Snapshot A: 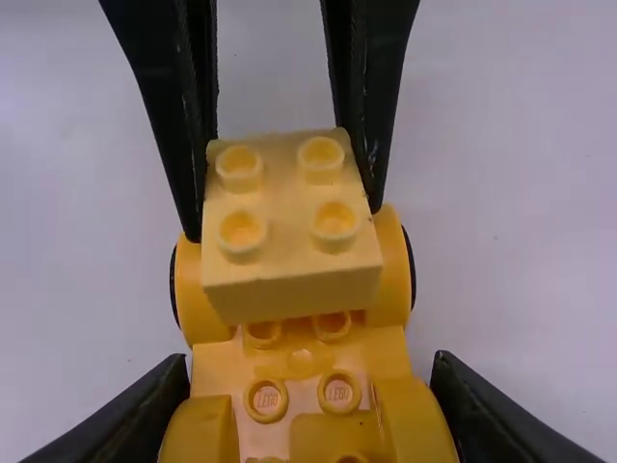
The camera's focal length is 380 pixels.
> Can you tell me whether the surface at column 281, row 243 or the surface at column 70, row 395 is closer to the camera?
the surface at column 281, row 243
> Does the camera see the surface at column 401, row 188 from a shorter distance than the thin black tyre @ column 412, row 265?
no
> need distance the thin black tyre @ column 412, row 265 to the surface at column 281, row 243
4.0 centimeters
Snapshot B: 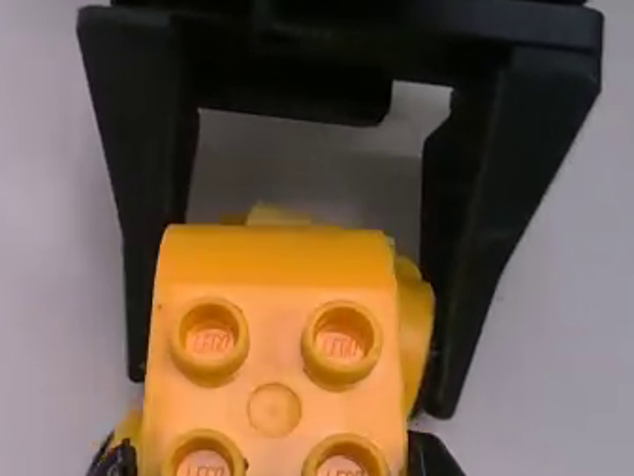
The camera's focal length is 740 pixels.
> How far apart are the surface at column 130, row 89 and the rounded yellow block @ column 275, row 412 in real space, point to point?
8.1 centimeters
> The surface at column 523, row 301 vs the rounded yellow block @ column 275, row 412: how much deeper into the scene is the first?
11.4 centimeters
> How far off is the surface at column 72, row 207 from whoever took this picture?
19.9 centimeters
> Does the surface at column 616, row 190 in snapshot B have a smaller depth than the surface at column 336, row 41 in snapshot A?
no
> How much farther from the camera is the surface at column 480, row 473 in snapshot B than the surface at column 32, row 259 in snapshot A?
5.0 centimeters
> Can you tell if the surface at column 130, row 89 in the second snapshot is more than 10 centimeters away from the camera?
yes
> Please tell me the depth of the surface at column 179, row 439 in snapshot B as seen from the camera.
8.3 centimeters
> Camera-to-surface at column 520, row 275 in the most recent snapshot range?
20.7 centimeters
